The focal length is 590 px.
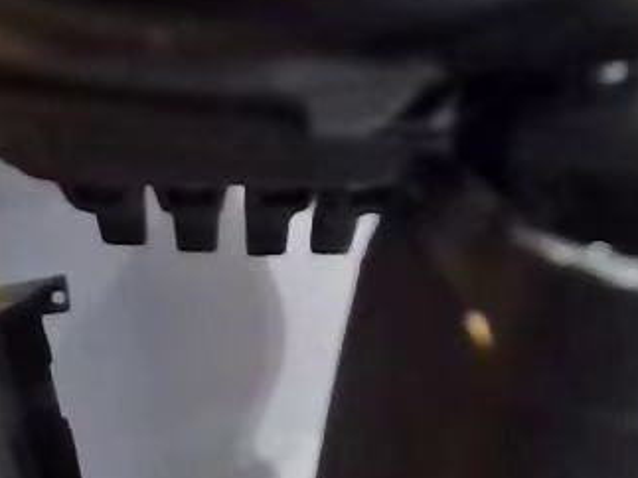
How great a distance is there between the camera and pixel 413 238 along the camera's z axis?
0.211 ft

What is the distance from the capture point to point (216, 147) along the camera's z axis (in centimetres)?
6.3

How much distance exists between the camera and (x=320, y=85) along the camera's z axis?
0.172 ft

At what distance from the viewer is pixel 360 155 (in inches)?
2.51

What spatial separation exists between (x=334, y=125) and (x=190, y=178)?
22 mm

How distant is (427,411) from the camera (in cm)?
5.9

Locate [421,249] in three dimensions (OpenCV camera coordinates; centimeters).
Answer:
(1.0, 0.1, 6.3)

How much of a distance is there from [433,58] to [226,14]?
0.017 metres

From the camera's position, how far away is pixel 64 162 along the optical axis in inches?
2.59

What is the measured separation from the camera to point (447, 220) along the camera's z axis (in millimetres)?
60

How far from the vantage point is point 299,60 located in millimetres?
50

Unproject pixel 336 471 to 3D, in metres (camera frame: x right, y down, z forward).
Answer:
(0.002, 0.031, 0.076)

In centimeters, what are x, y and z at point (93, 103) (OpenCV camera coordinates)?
(-2.1, -1.2, 5.4)

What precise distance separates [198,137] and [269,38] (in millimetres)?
16

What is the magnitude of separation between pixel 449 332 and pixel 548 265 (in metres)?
0.012

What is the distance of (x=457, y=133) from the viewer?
2.35 inches

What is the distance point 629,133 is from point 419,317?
0.024 metres

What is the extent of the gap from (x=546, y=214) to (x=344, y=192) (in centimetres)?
3.1
